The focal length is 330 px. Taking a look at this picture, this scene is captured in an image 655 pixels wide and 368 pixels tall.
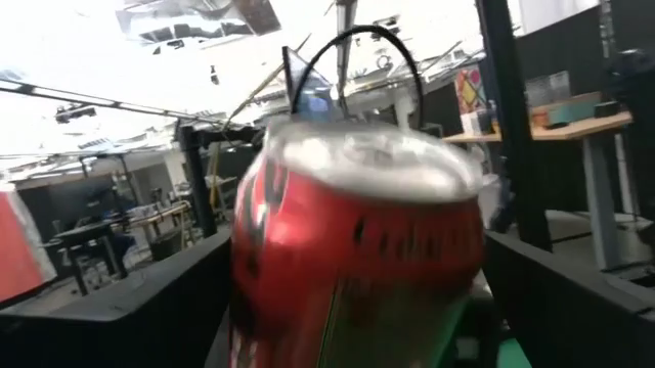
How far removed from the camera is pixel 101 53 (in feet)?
10.80

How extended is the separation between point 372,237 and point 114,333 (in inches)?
1.92

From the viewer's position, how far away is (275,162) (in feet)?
0.26

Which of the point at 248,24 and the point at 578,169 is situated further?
the point at 248,24

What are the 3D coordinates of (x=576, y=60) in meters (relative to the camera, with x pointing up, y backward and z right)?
(0.974, -2.528, 1.901)

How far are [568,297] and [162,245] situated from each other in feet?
14.58

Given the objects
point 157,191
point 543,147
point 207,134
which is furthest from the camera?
point 157,191

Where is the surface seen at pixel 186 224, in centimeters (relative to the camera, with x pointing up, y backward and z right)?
(-52.4, -460.8, -200.3)

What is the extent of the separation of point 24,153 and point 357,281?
5779 mm

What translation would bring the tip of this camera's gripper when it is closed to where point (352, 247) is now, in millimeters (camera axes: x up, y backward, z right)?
(6, 40, -5)

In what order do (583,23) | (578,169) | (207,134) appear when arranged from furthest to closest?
(578,169), (583,23), (207,134)

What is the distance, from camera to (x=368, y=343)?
0.08 meters

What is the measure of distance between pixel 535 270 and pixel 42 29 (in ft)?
13.21

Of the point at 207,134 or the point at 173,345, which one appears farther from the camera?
the point at 207,134

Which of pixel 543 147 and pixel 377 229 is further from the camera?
pixel 543 147

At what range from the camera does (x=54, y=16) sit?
9.194 ft

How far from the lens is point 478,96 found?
4047 mm

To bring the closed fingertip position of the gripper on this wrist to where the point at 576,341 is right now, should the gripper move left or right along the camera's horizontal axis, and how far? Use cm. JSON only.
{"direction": "right", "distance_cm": 4.3}

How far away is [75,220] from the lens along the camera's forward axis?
11.406 feet

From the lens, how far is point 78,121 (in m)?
4.40

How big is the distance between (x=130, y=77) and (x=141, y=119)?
2.995ft

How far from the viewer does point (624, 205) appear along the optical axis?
2486mm

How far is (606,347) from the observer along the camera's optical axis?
0.210 feet

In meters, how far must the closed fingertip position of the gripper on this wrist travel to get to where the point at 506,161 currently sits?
0.48

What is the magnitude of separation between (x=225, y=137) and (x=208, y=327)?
1024 mm

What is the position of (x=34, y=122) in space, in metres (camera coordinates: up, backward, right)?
(0.843, -4.269, -3.857)

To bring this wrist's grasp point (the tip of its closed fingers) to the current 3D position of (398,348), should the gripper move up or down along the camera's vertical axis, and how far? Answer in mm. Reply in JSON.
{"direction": "down", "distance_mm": 19}
